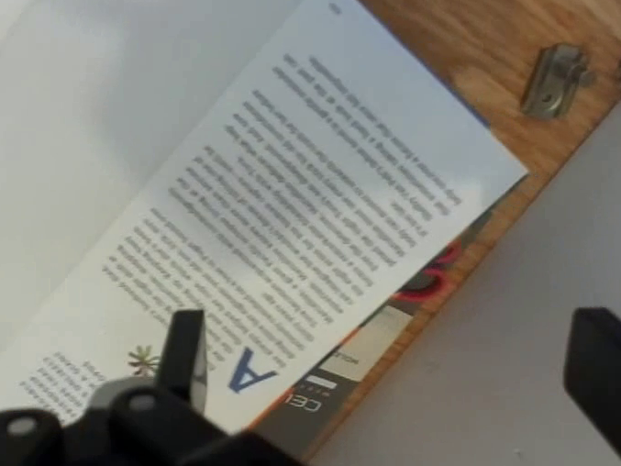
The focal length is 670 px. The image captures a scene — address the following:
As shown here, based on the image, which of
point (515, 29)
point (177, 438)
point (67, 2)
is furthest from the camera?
point (515, 29)

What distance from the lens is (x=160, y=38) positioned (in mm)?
238

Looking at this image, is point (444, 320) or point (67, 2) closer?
point (67, 2)

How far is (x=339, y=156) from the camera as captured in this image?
9.52 inches

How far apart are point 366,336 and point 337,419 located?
67 mm

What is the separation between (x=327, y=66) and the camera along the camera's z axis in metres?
0.234

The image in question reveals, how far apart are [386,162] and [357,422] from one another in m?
0.228

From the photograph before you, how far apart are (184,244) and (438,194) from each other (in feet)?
0.314

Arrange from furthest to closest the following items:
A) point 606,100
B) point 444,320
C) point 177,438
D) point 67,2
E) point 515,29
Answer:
point 444,320 → point 606,100 → point 515,29 → point 67,2 → point 177,438

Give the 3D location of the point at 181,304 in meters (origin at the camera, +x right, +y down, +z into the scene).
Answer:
(-0.051, 0.028, 0.261)

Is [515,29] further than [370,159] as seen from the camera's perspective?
Yes

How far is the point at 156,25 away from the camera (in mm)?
237

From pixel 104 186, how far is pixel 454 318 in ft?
0.720

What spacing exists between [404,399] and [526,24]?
0.689 ft

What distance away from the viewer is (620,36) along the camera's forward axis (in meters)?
0.335

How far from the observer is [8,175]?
254mm

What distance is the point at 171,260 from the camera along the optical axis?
0.842ft

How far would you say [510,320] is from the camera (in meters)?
0.354

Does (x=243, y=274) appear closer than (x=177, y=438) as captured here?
No

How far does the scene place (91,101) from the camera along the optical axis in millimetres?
245

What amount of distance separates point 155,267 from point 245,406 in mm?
70

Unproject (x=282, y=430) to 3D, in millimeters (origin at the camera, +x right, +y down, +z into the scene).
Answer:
(-18, 125, 421)

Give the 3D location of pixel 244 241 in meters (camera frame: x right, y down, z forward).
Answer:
(-0.025, 0.003, 0.253)
